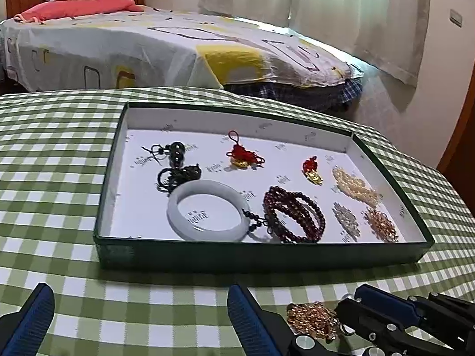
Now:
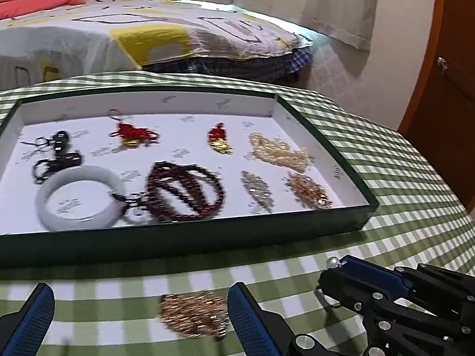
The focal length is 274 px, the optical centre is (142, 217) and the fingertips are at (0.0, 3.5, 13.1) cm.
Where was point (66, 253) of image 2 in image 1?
[200, 262]
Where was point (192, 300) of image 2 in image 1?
[314, 309]
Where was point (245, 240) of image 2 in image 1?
[345, 263]
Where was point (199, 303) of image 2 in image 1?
[319, 311]
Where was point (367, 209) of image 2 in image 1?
[424, 245]
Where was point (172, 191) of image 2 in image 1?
[288, 214]
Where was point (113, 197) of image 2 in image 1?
[244, 215]
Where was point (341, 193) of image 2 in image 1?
[404, 229]
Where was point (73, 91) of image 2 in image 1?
[182, 104]
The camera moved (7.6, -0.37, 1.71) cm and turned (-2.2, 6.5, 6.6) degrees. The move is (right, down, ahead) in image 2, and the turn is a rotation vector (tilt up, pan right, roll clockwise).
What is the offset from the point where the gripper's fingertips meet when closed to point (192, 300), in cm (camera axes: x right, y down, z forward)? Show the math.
Match in image 1: (314, 309)
Lens distortion: too large to triangulate
Depth ≈ 15.0 cm
Right of the camera ≈ 2.9 cm
Down from the camera ≈ 4.8 cm
From the fingertips = (right, down, depth) - fingertips = (2.9, 4.8, 15.0) - (0.0, 3.5, 13.1) = (2.9, 1.3, 1.9) cm
Between the fingers? maybe
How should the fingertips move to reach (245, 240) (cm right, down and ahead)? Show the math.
Match in image 1: (345, 263)
Lens distortion: too large to triangulate
Depth ≈ 17.4 cm
Right of the camera ≈ 6.9 cm
Down from the camera ≈ 1.6 cm
From the fingertips = (right, down, depth) - fingertips = (6.9, 1.6, 17.4) - (0.0, 3.5, 13.1) = (6.9, -1.9, 4.3) cm
Between the fingers? no
